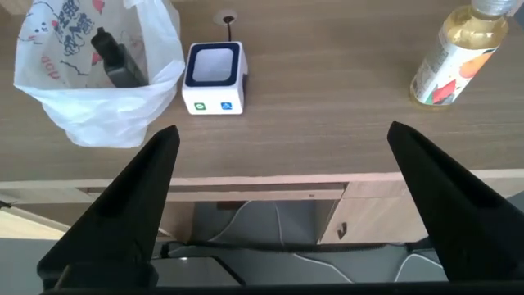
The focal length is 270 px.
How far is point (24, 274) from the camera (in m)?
1.03
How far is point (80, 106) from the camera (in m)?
0.32
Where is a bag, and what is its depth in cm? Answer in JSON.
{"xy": [104, 114], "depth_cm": 34.2}
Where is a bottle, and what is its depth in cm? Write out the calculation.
Location: (473, 31)
Edges: (439, 32), (482, 65)
Apparent span = √((482 - 439)² + (65 - 32)²) = 54 px
Real span ≈ 6.8 cm
Distance from the camera = focal length × real span / apparent span = 270 × 6.8 / 54 = 34.0 cm
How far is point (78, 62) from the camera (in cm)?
43.3
